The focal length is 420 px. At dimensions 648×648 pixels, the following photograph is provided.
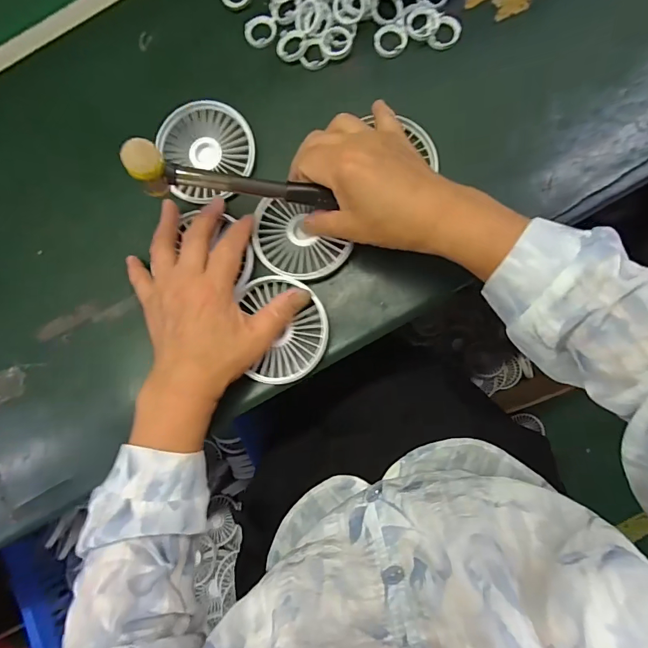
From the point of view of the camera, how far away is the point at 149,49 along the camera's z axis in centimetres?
39.9

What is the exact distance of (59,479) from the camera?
362 millimetres

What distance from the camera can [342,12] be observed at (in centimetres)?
36.4

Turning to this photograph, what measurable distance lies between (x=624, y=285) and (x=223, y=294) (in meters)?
0.262

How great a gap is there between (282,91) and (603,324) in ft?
1.041

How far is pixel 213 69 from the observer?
1.271 feet

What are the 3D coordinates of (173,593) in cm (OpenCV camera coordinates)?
(-10.7, 19.2, 30.1)

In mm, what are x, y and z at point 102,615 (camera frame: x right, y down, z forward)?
(-148, 194, 282)

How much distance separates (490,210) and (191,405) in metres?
0.247

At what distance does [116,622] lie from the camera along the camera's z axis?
0.921 feet

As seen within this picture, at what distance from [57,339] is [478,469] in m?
0.399

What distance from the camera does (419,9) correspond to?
36.2 centimetres

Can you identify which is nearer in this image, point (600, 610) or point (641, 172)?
point (600, 610)

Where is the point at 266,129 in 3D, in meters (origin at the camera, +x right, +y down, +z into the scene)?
(-0.051, -0.174, 0.380)

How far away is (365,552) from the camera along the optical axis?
0.958 feet

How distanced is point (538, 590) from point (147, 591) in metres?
0.248

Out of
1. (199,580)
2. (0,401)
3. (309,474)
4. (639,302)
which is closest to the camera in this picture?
(639,302)

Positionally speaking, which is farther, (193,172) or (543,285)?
(193,172)

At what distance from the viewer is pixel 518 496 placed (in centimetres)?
27.3

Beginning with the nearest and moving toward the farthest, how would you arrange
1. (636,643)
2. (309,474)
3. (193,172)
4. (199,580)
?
(636,643)
(193,172)
(309,474)
(199,580)

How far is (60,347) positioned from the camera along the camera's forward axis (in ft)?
1.222

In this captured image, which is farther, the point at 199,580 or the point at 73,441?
the point at 199,580

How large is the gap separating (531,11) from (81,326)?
47.7 cm
